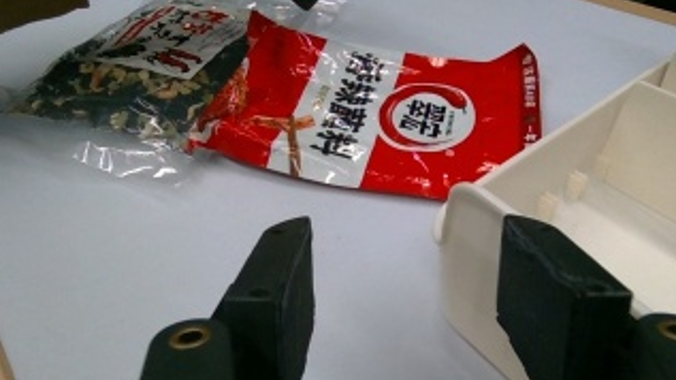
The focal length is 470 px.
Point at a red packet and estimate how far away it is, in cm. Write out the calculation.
Position in the image: (348, 116)
Edges: (221, 93), (539, 129)
Apparent size = √((539 − 221)² + (129 − 93)²) = 320 px
Actual size ≈ 19.9 cm
Depth = focal length × actual size ÷ apparent size = 470 × 19.9 ÷ 320 = 29.2 cm
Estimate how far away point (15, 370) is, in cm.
20.3
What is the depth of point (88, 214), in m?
0.267
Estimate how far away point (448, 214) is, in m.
0.141
